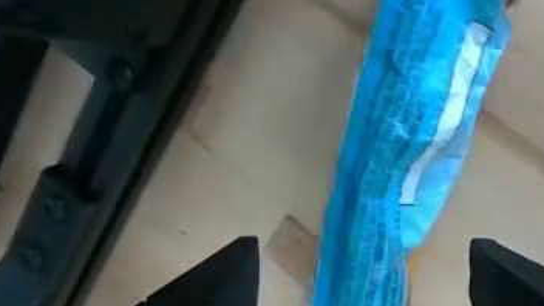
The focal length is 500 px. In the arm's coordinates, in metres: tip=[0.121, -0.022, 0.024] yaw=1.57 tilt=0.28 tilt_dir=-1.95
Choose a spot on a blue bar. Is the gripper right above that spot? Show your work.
Blue bar: pixel (414, 153)
Where the gripper would land: (370, 245)
Gap right in the picture ≈ 0.009 m
Gap up in the picture ≈ 0.021 m
Picture right, in the arm's axes = (cos(yaw), sin(yaw)) = (cos(1.57), sin(1.57)) = (0.001, 1.000)
Picture up, in the arm's axes = (-sin(yaw), cos(yaw)) = (-1.000, 0.001)
Move = gap right * picture right + gap up * picture up = 0.009 * (0.001, 1.000) + 0.021 * (-1.000, 0.001) = (-0.021, 0.009) m
Target = tip + move = (0.121, -0.022) + (-0.021, 0.009) = (0.100, -0.013) m
Distance to move = sqrt((-0.021)^2 + 0.009^2) = 0.023 m
Lined up (within 0.02 m)? 0.023 >= 0.02, so no
